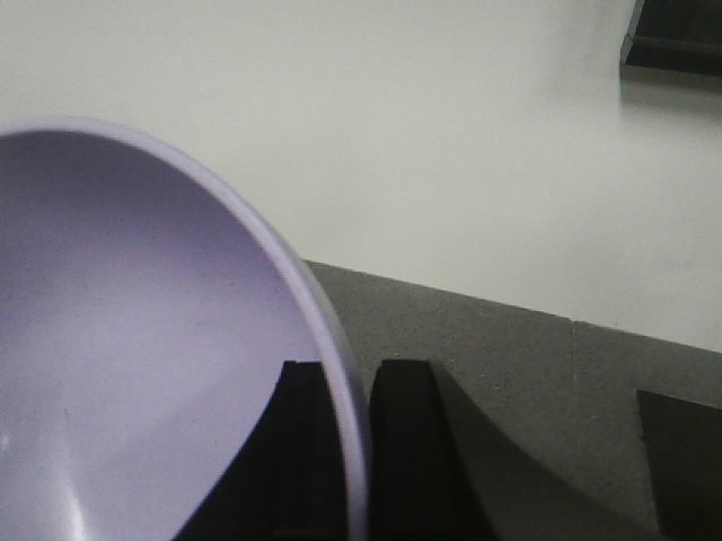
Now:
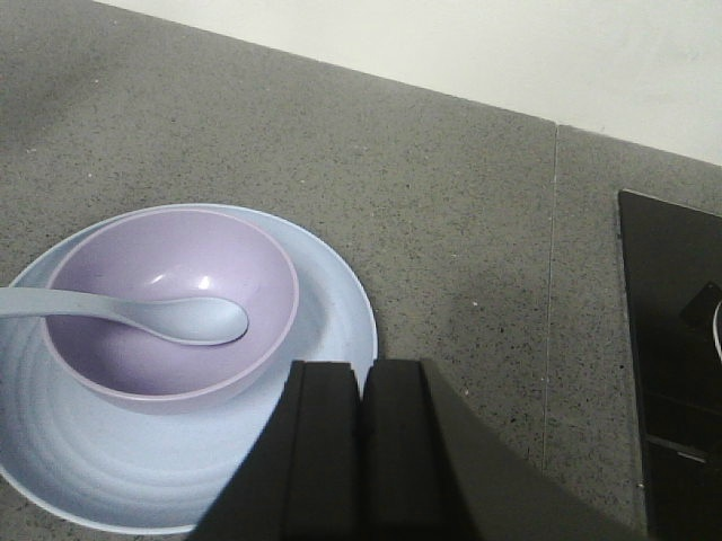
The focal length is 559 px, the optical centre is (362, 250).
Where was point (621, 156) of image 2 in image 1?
[636, 351]
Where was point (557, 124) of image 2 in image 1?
[572, 321]
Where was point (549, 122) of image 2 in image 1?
[565, 319]
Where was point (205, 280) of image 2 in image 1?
hidden
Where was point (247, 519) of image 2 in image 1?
on the gripper
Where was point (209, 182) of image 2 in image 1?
hidden
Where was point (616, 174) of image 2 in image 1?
[633, 370]
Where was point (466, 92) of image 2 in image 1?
[485, 294]
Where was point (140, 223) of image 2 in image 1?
hidden
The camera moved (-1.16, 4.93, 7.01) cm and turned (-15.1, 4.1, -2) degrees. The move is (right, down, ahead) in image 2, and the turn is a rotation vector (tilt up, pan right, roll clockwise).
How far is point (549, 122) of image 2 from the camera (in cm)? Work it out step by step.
Same point in image 1: (565, 319)
Lens distortion: small
Without the rotation = (565, 319) rotated by (15.1, -4.1, 2) degrees = (521, 177)
Disparity in y = 177 - 122 = 55 px
Pixels from centre = 177 - 250 = -73 px
Depth = (focal length * move down - pixels from centre * move ahead) / disparity = (559 * 4.93 - (-73) * 7.01) / 55 = (2755.87 - (-511.73)) / 55 = 3267.6 / 55 = 59.4 cm
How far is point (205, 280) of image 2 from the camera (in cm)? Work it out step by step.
Same point in image 1: hidden, so can't triangulate
Depth by eye: about 36.4 cm
